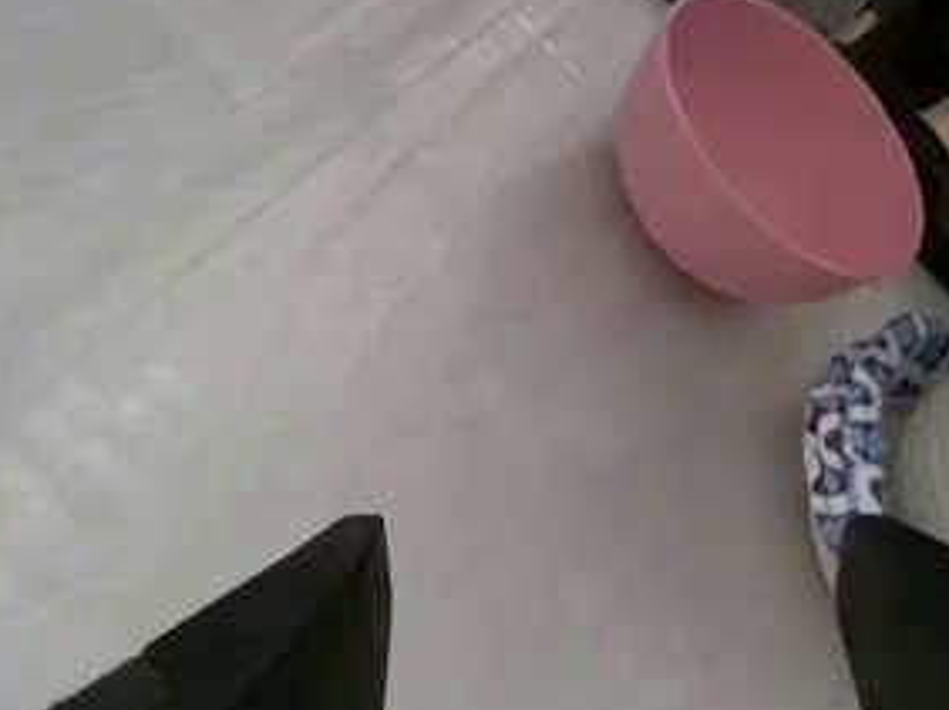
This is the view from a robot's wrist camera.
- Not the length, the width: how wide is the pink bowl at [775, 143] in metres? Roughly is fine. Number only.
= 0.14
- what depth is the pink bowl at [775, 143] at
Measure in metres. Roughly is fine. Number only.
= 0.52
